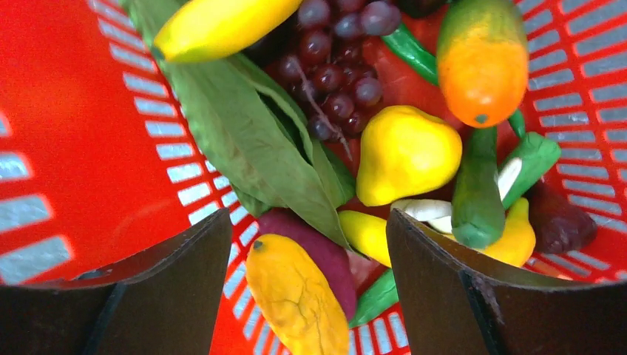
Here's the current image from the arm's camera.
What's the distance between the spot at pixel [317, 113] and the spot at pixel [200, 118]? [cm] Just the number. 8.1
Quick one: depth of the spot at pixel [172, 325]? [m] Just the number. 0.086
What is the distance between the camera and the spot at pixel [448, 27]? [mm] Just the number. 222
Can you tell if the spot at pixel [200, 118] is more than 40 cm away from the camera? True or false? False
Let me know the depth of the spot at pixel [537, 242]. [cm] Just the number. 25.3
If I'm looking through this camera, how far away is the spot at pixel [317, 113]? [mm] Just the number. 229
